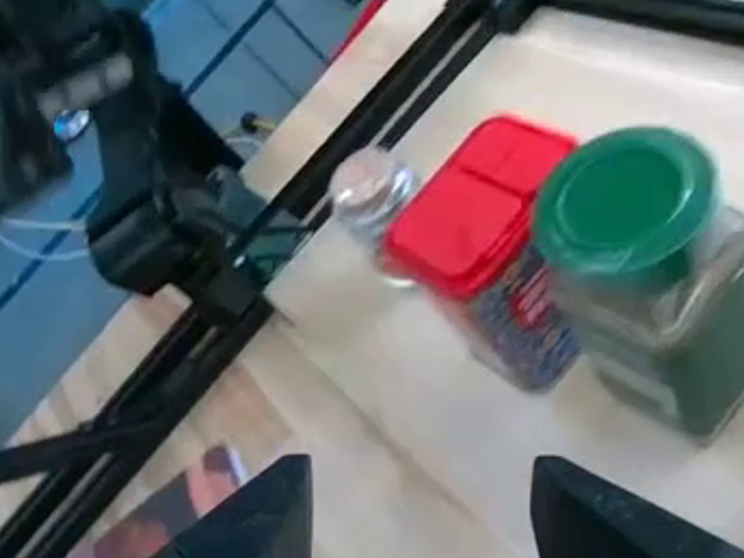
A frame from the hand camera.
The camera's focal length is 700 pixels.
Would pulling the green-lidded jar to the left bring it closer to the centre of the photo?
Yes.
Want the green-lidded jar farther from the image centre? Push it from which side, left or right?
Left.
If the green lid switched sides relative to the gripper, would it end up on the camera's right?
No.
